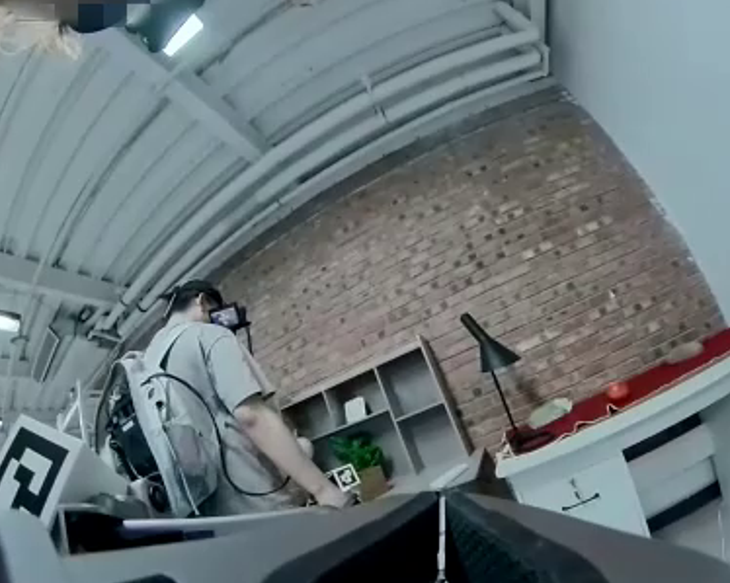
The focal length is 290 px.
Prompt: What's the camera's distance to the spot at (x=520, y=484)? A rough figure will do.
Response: about 62 centimetres

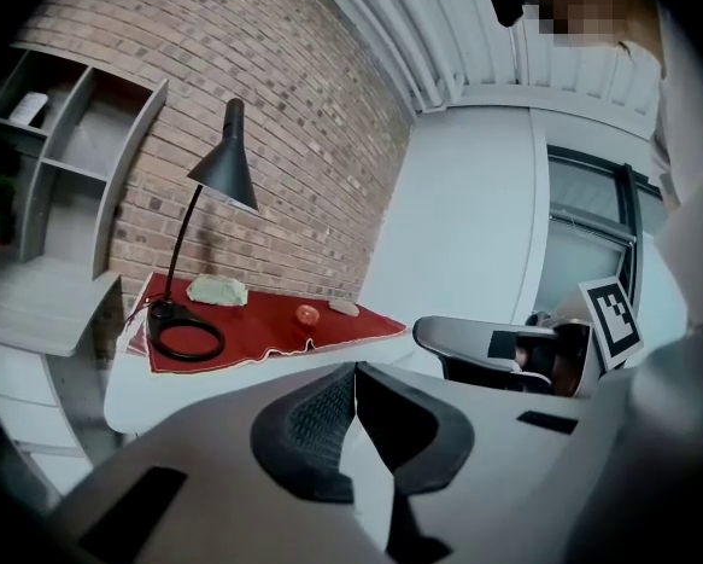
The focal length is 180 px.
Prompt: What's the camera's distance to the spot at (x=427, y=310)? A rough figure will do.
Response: about 111 centimetres

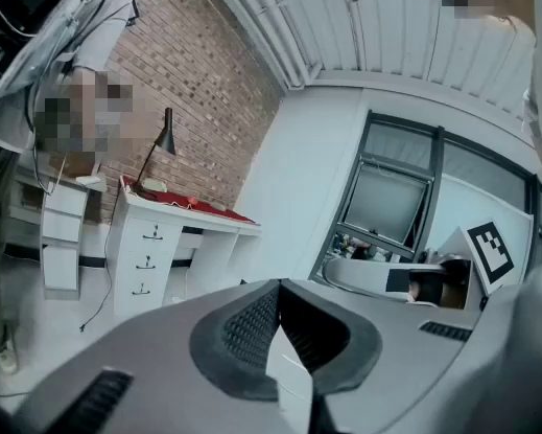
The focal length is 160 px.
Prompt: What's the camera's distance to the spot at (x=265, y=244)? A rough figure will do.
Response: about 165 centimetres

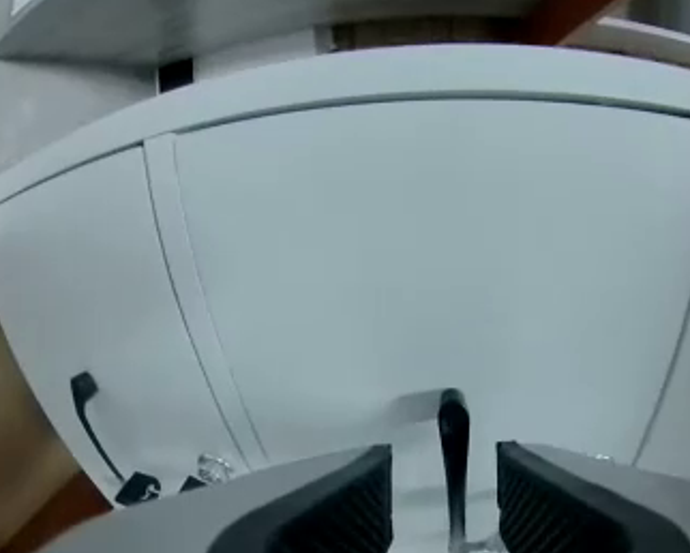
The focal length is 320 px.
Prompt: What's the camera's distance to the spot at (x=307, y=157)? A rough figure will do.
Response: about 9 centimetres

